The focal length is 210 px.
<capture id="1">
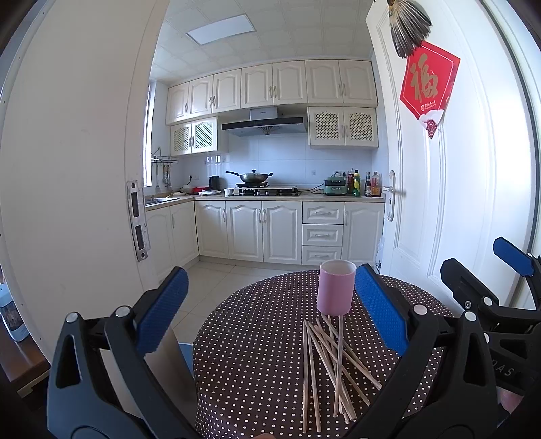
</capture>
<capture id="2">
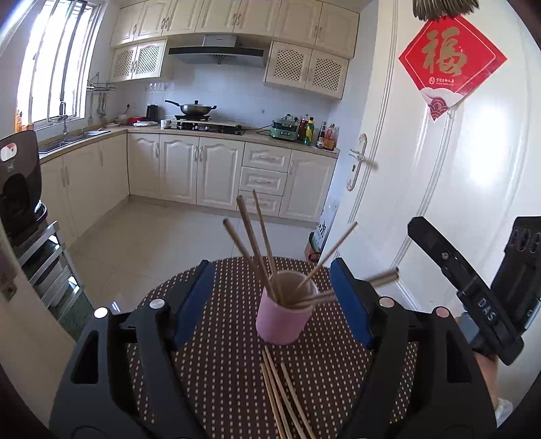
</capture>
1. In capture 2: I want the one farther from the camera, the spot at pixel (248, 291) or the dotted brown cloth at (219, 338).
The spot at pixel (248, 291).
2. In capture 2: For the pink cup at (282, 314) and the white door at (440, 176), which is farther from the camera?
The white door.
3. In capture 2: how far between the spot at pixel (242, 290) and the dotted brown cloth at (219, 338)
12.1cm.
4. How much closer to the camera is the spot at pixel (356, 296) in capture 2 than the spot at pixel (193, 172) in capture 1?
271.1cm.
